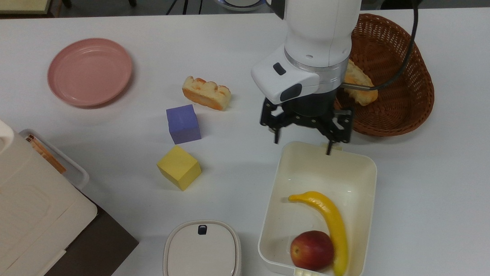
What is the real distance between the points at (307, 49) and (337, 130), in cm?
20.3
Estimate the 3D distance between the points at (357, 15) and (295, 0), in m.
0.076
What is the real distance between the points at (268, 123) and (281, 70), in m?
0.163
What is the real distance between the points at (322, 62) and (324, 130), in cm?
15.7
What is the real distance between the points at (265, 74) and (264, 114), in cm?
13.0
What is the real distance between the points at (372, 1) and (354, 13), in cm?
12.5
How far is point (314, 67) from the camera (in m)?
0.505
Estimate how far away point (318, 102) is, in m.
0.569
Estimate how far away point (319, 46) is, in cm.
48.2
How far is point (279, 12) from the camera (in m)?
0.511
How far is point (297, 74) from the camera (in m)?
0.513
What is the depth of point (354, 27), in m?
0.479
